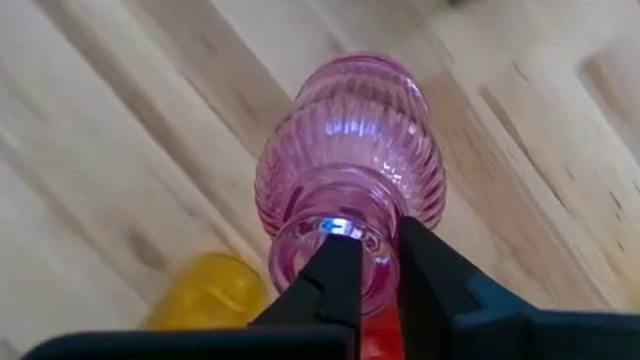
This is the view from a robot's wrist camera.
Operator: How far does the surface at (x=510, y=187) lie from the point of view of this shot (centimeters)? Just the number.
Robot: 25.4
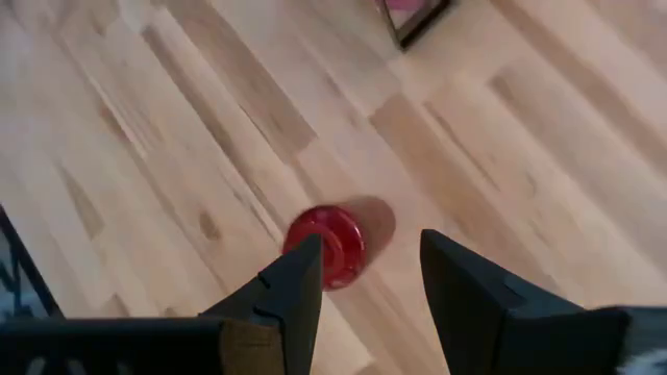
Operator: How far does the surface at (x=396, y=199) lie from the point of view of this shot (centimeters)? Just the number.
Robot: 29.6
